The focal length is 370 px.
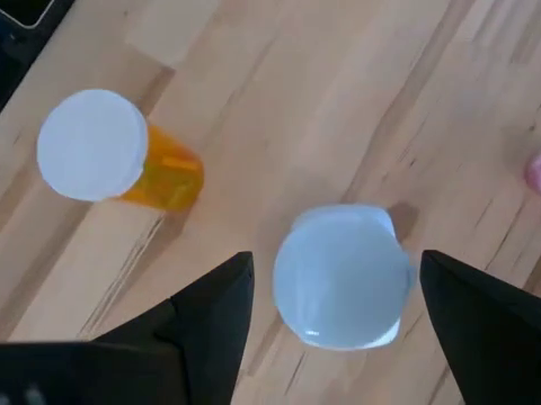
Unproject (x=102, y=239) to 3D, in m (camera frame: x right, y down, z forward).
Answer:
(-0.095, 0.021, 0.219)

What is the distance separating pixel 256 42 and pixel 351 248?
0.158m

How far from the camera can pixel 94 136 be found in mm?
150

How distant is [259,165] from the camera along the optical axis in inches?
7.90

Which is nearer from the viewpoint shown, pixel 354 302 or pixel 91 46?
pixel 354 302

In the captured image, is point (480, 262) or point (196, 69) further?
point (196, 69)

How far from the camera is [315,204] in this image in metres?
0.190

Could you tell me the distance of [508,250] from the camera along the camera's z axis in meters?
0.163

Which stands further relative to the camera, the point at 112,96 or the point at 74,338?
the point at 74,338

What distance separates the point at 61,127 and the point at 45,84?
0.117 meters

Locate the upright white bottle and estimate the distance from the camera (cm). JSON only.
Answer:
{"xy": [343, 273], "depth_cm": 9.8}

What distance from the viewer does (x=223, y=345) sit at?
0.080 meters

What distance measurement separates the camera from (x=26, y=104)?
24.6 cm

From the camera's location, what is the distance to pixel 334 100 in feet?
0.641

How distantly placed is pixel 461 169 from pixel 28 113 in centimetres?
26.0

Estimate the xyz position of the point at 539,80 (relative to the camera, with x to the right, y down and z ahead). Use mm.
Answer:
(136, -62, 169)

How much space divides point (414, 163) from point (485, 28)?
82 mm

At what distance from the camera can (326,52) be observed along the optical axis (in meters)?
0.200
